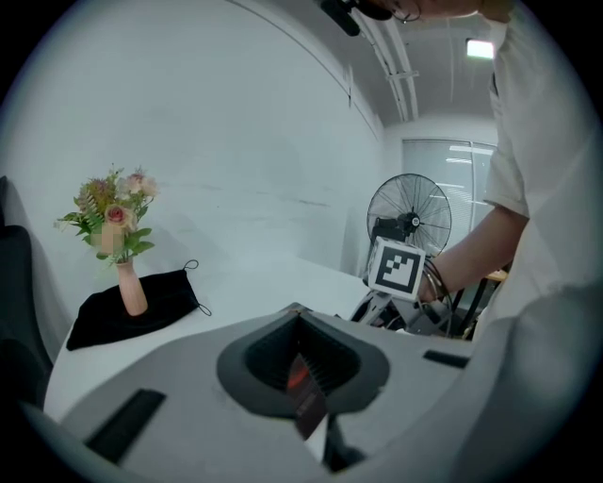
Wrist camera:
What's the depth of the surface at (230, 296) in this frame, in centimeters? About 36.5 centimeters.
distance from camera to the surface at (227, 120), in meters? About 0.380 meters.
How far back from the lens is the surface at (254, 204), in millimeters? About 542 millimeters.
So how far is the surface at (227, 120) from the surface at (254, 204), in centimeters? About 33.5 centimeters.
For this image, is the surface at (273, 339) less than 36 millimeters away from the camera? No.
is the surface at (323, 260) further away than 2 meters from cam No.
